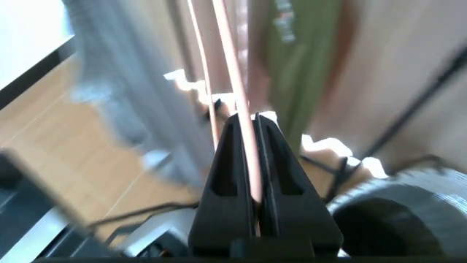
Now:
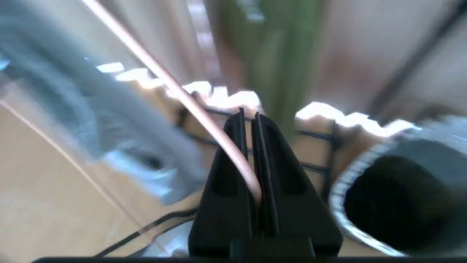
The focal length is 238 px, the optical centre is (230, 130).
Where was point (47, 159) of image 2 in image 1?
[78, 128]
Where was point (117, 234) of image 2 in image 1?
[117, 208]
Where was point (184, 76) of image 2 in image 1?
[217, 87]
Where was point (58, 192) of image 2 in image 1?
[78, 158]
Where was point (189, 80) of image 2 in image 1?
[219, 91]
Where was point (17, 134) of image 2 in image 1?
[61, 101]
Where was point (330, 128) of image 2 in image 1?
[338, 164]
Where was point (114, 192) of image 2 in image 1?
[126, 171]
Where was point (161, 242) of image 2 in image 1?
[156, 220]
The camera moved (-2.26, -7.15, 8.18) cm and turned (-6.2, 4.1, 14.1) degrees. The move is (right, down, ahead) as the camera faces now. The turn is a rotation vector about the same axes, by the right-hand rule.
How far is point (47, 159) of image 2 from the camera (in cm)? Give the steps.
In image 1: (78, 128)
Lens distortion: small
Without the rotation = (78, 128) rotated by (6.2, -4.1, -14.1) degrees = (54, 143)
Parallax in y = 143 - 159 = -16 px
Pixels from centre = 143 - 130 = 13 px
Depth = (focal length * move down - pixels from centre * move ahead) / parallax = (238 * (-7.15) - 13 * 8.18) / (-16) = (-1701.7 - 106.34) / (-16) = -1808.04 / (-16) = 113.0 cm
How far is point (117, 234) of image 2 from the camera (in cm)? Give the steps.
In image 1: (117, 208)
Lens distortion: small
Without the rotation = (117, 208) rotated by (6.2, -4.1, -14.1) degrees = (120, 210)
Parallax in y = 210 - 234 = -24 px
Pixels from centre = 210 - 130 = 80 px
Depth = (focal length * move down - pixels from centre * move ahead) / parallax = (238 * (-7.15) - 80 * 8.18) / (-24) = (-1701.7 - 654.4) / (-24) = -2356.1 / (-24) = 98.2 cm
